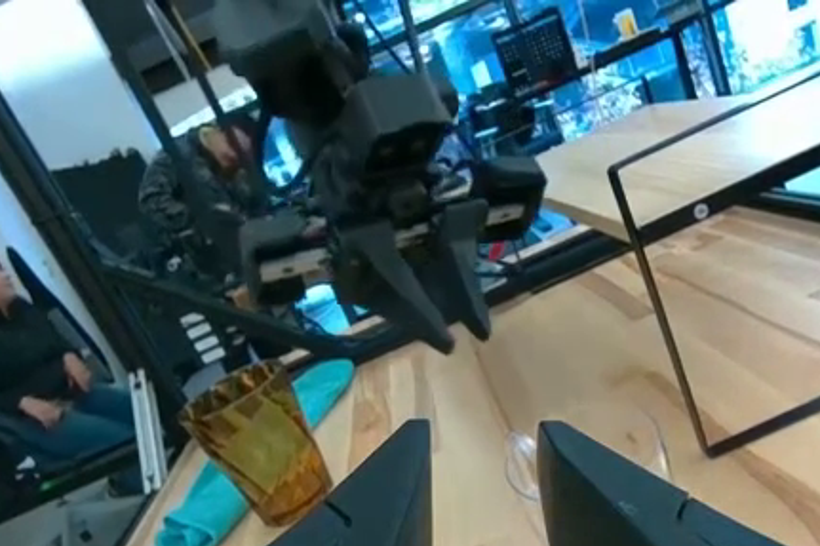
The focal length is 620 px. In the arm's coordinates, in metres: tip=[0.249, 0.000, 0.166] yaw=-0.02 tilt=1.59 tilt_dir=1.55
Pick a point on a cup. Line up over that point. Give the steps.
Cup: at (242, 419)
Going straight down, the gripper lands: below the image
Gap right in the image ≈ -0.207 m
Gap up in the image ≈ 0.318 m
Image right, in the arm's axes = (cos(yaw), sin(yaw)) = (cos(-0.02), sin(-0.02)) = (1.000, -0.020)
Image up, in the arm's axes = (-sin(yaw), cos(yaw)) = (0.020, 1.000)
Move = gap right × image right + gap up × image up = -0.207 × (1.000, -0.020) + 0.318 × (0.020, 1.000) = (-0.201, 0.322) m
Target = tip + move = (0.249, 0.000) + (-0.201, 0.322) = (0.048, 0.322) m
Length of the move = √((-0.201)² + 0.322²) = 0.380 m
Lined up before moving (within 0.02 m)? 0.380 ≥ 0.02, so no
